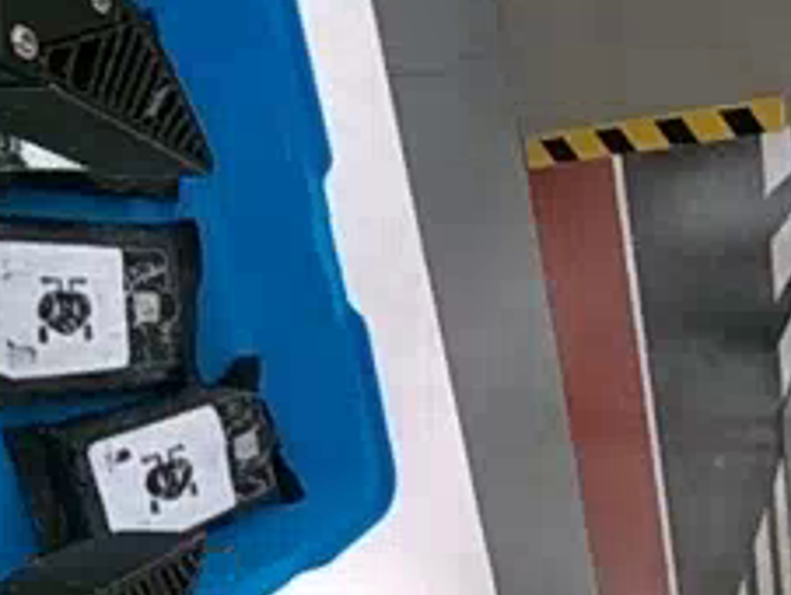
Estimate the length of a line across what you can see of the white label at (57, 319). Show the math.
Physical size ≈ 5.4 cm
Edge pixels: (53, 247), (60, 373)
Apparent size = √((60 − 53)² + (373 − 247)²) = 126 px
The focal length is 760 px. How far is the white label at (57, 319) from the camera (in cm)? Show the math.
Distance = focal length × physical size / apparent size = 760 × 5.4 / 126 = 32.6 cm
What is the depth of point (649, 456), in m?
3.557
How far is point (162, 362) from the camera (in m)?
0.378
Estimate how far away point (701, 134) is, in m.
2.184
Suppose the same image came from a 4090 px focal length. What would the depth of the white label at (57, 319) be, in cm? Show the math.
Distance = focal length × physical size / apparent size = 4090 × 5.4 / 126 = 175.3 cm
